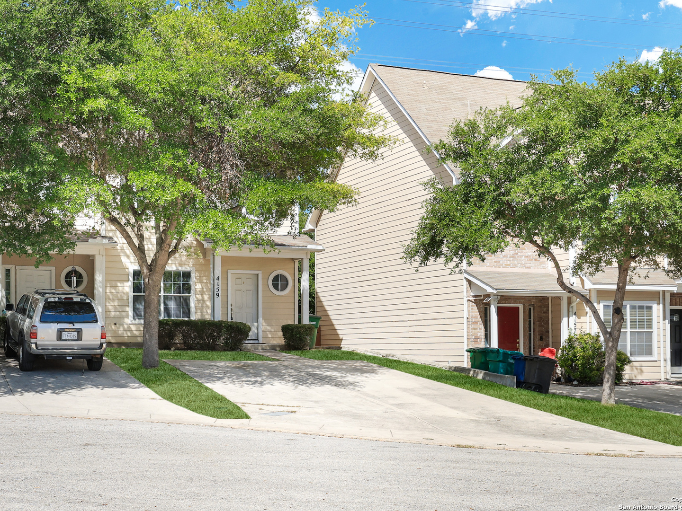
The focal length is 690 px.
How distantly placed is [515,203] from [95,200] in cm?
821

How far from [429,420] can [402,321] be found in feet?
30.0

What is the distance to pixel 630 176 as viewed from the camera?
511 inches

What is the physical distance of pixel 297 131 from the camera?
13.9m

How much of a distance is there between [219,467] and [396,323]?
14.5 m

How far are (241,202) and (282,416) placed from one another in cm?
428

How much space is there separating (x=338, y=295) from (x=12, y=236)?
504 inches

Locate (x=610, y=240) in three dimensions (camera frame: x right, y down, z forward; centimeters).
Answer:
(522, -30, 1332)

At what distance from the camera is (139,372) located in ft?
49.5

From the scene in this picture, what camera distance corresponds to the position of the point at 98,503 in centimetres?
598

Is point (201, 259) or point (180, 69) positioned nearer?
point (180, 69)

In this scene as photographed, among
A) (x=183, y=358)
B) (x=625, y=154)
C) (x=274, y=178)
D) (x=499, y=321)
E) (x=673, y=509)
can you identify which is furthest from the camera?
(x=499, y=321)

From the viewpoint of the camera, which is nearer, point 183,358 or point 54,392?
point 54,392

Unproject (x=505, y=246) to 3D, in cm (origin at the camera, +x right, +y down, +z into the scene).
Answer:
(320, -18, 1336)

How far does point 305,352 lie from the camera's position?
2071 centimetres

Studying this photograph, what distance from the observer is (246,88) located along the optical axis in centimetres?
1472

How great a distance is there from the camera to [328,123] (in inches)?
575

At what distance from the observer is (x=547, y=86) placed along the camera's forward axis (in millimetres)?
14365

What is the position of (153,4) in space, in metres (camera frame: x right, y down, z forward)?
(-3.97, -5.30, 14.46)

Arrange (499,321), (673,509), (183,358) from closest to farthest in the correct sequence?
(673,509)
(183,358)
(499,321)

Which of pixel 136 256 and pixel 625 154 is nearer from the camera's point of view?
pixel 625 154

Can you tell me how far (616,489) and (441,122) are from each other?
15.9 m

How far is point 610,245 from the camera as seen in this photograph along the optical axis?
13.7 m
